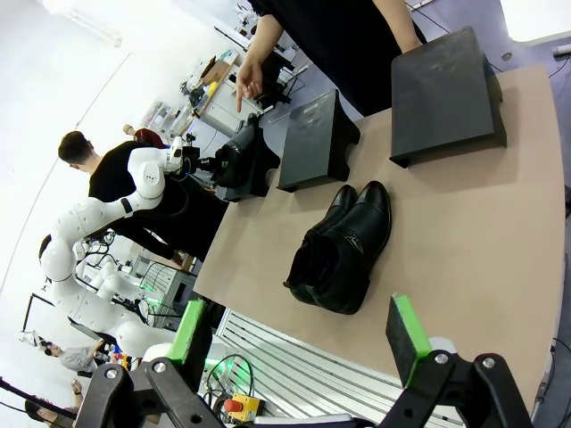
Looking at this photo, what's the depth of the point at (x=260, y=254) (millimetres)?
939mm
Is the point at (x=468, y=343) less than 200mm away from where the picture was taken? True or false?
False
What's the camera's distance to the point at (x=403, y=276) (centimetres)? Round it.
52cm
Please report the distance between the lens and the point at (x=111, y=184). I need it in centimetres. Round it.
137cm
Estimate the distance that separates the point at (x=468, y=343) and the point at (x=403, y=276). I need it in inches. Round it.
7in
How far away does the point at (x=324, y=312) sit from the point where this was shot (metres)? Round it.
0.63m
